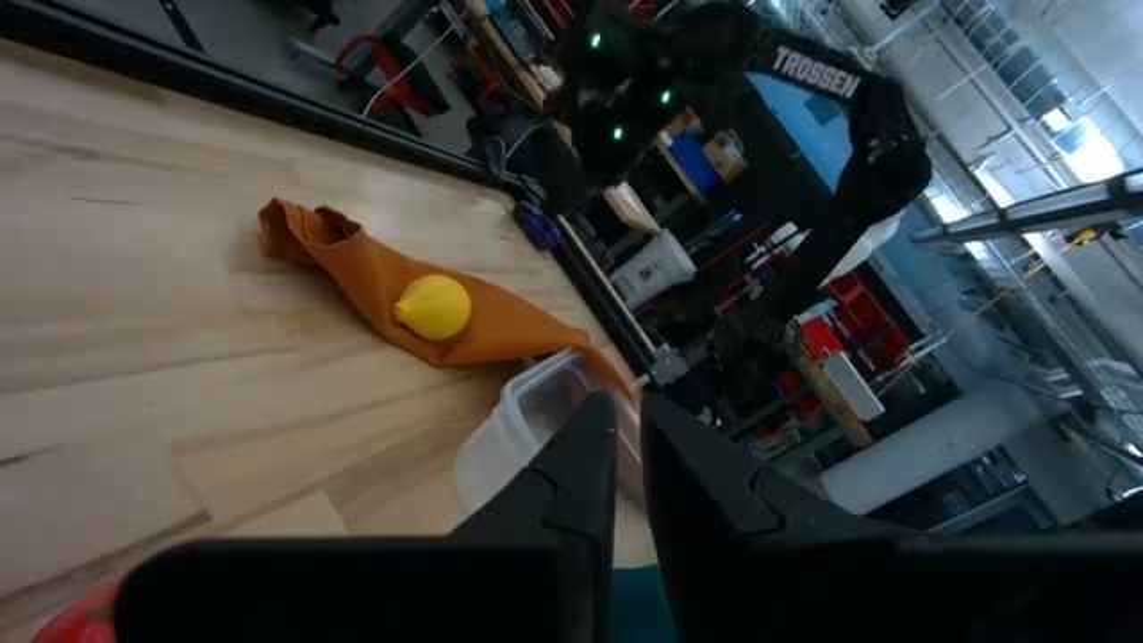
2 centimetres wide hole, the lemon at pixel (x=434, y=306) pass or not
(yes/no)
no
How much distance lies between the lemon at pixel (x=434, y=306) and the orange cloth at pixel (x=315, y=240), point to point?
around 8.5 centimetres
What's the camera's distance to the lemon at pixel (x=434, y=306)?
around 37.6 centimetres
